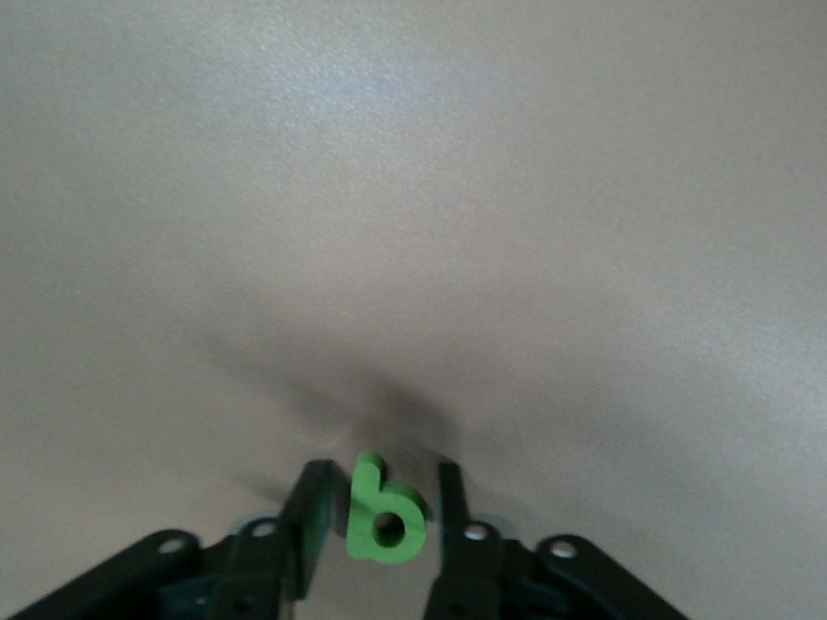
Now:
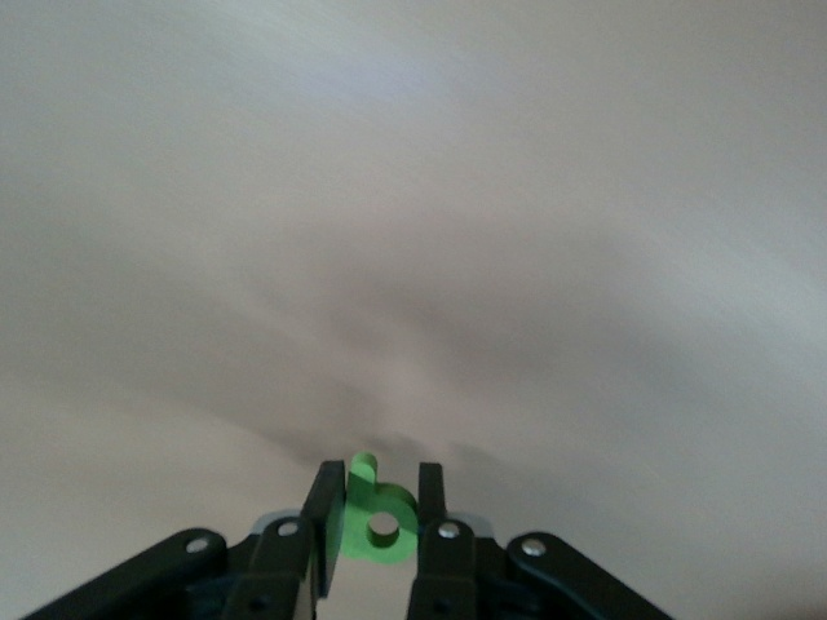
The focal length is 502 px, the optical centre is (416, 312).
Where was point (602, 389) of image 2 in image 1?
out of view
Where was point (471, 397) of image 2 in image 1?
[687, 570]
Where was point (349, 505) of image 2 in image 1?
moved
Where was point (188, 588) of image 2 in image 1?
on the gripper
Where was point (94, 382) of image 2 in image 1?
[239, 513]
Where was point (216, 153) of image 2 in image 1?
[437, 270]
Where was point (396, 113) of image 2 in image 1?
[648, 247]
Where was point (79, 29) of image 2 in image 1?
[312, 130]
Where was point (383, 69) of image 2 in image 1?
[641, 200]
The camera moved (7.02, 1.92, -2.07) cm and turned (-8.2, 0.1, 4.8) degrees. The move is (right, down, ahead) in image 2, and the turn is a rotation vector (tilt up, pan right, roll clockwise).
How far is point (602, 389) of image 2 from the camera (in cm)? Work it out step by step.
In image 1: out of view, so can't triangulate
Estimated depth: about 18.3 cm
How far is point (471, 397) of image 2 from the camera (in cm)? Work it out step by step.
In image 1: (687, 570)
Lens distortion: small
Without the rotation = (687, 570) rotated by (8.2, -0.1, -4.8) degrees = (687, 463)
Shift in x = 687 - 471 = 216 px
Pixels from centre = 687 - 416 = 271 px
Depth = (focal length * move right - pixels from centre * move ahead) / shift = (502 * 7.02 - 271 * (-2.07)) / 216 = (3524.04 - (-560.97)) / 216 = 4085.01 / 216 = 18.9 cm
